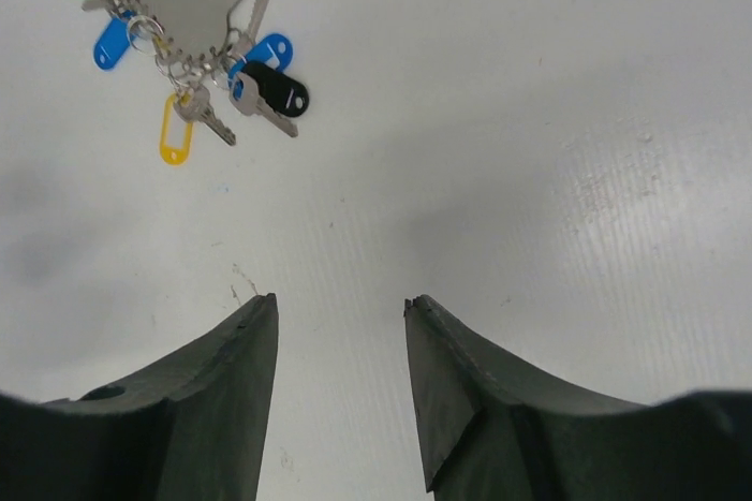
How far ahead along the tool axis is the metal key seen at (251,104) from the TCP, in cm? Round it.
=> 17 cm
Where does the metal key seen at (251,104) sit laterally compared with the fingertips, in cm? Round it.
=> Left: 6 cm
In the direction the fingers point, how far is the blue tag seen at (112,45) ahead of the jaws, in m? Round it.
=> 0.24 m
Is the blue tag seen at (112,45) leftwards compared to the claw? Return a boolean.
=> True
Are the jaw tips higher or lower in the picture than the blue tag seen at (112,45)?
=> Lower
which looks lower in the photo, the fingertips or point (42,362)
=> Point (42,362)
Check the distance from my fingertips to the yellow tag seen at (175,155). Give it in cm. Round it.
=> 22 cm
